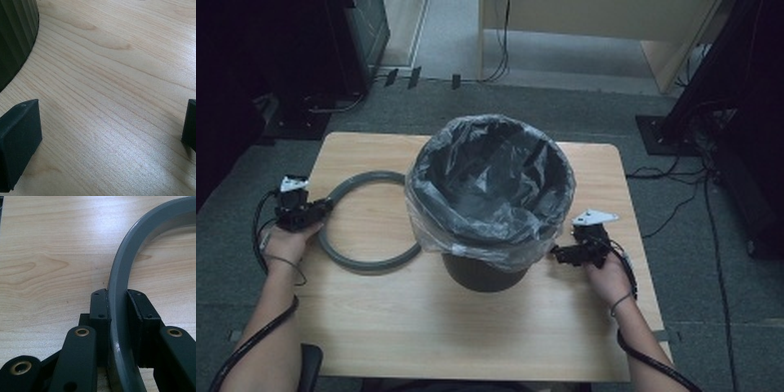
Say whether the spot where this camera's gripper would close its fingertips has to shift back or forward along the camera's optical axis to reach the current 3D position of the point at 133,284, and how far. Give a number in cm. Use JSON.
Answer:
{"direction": "forward", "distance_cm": 2.6}

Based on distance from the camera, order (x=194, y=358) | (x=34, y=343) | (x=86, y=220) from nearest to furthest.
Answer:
1. (x=194, y=358)
2. (x=34, y=343)
3. (x=86, y=220)

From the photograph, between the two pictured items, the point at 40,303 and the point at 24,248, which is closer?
the point at 40,303

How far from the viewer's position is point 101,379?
0.086 meters

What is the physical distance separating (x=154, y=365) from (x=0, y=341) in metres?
0.091

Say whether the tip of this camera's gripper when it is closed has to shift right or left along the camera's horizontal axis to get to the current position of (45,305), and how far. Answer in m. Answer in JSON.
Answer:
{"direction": "left", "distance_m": 0.048}

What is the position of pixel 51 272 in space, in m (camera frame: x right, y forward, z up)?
(-0.036, 0.138, 0.017)

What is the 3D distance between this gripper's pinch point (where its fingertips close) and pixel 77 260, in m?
0.056

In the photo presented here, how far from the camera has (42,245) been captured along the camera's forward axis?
0.498 ft

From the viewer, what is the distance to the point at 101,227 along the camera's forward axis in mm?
169

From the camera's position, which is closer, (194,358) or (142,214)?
(194,358)

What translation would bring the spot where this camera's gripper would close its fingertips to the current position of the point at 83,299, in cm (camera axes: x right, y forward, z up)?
(-2.2, 1.5, 0.4)

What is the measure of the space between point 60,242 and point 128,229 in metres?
0.067

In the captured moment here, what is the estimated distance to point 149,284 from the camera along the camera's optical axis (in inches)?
5.53

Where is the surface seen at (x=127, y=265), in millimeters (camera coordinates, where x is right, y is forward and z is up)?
(18, 108, 18)

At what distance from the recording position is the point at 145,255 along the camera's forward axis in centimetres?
15.6

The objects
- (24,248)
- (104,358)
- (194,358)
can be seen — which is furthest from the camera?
(24,248)

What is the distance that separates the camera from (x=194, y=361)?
0.178ft

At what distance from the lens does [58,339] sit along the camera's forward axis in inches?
4.44

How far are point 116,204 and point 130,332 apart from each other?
15.4 cm

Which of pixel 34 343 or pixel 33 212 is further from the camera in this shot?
pixel 33 212

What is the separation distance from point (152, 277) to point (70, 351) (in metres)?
0.105

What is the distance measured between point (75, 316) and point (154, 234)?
8.7 centimetres

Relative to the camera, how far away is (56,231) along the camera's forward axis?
161mm

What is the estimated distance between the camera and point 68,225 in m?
0.167

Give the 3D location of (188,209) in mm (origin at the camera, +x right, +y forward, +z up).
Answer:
(75, 145, 71)
